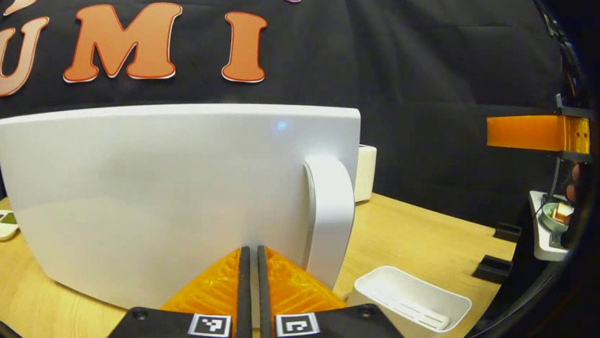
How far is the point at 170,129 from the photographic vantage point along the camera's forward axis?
10.8cm

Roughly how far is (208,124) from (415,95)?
1073 millimetres

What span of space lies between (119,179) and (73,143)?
0.142 ft

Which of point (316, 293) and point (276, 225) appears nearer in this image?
point (316, 293)

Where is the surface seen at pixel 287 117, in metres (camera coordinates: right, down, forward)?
(-0.006, -0.033, 0.128)

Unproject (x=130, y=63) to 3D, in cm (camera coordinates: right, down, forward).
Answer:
(-48.0, -34.9, 46.8)

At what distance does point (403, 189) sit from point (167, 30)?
1057 millimetres

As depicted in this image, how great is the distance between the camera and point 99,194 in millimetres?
102

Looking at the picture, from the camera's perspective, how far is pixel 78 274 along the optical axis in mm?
109

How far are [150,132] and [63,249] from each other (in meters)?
0.15

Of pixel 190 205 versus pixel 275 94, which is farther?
pixel 275 94

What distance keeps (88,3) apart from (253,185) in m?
0.87

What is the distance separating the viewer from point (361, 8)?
2.907 ft

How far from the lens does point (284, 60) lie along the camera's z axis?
0.74 metres

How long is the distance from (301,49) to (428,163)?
0.74 metres

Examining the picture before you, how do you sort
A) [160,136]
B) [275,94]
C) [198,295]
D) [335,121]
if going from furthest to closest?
[275,94] > [335,121] > [160,136] > [198,295]

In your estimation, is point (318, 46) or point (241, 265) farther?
point (318, 46)

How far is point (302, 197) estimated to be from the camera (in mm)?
143

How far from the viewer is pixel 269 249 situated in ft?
0.45

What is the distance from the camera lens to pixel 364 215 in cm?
53.0

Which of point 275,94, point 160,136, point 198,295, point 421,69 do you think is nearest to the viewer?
point 198,295

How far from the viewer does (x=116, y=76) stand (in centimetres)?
45.4

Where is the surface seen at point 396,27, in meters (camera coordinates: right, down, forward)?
(0.561, -0.791, 0.910)
